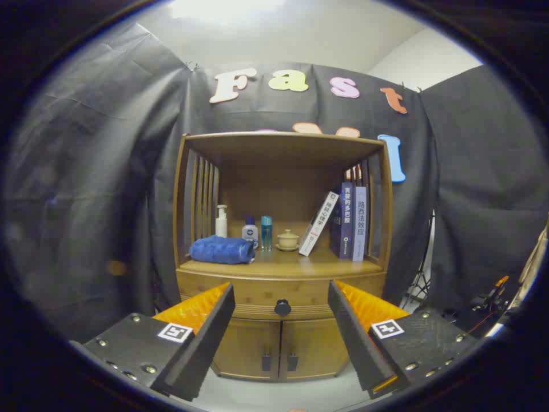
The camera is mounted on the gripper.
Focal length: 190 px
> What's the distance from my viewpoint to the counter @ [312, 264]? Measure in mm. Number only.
487
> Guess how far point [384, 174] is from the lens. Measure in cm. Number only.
44.0
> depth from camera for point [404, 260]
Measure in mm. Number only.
845
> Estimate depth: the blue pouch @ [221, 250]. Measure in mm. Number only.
465
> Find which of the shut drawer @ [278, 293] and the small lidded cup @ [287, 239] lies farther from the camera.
small lidded cup
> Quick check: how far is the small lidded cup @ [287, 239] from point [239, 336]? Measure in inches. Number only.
15.9
